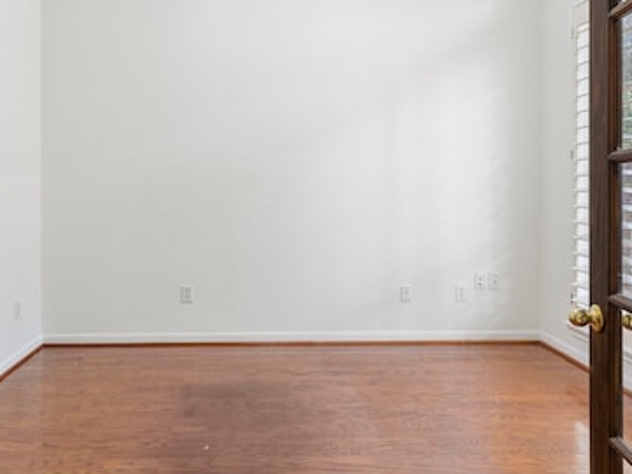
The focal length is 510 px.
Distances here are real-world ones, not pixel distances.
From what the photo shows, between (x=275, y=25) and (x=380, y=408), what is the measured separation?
8.13 ft

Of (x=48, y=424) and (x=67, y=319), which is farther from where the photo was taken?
(x=67, y=319)

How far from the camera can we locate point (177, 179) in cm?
343

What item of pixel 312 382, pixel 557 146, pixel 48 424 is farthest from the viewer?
pixel 557 146

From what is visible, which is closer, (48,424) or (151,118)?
(48,424)

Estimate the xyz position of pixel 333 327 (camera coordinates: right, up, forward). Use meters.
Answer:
(0.10, -0.62, 3.63)

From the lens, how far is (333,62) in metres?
3.48

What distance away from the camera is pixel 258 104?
11.3ft

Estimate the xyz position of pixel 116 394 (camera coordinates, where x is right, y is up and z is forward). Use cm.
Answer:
(-106, -83, 269)

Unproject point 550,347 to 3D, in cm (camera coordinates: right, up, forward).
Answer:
(154, -72, 366)

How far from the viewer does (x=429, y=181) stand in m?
3.63

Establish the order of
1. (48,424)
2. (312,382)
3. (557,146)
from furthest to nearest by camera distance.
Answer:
(557,146)
(312,382)
(48,424)

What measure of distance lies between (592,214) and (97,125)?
3026 mm

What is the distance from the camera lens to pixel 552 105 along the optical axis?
354 centimetres

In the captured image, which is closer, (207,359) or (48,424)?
(48,424)

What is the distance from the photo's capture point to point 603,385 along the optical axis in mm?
1264

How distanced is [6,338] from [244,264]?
4.97ft

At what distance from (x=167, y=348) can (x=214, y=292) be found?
1.59 ft

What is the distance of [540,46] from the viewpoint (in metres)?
3.63

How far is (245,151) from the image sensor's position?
11.4 feet

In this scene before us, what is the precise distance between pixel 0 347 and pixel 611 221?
9.92 ft

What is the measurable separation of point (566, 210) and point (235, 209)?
2.14 meters

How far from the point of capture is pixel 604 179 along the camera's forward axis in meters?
1.24
